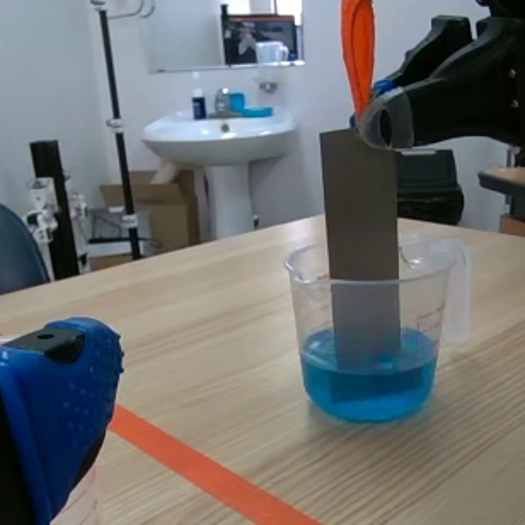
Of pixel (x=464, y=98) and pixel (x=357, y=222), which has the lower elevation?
pixel (x=357, y=222)
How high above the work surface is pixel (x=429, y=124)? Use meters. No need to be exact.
0.16
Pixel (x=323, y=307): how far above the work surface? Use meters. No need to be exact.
0.07
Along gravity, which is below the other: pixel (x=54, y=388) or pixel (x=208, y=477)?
pixel (x=208, y=477)
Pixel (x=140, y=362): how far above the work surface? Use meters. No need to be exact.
0.00
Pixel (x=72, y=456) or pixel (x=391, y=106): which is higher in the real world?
pixel (x=391, y=106)
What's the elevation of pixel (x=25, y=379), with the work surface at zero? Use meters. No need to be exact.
0.15
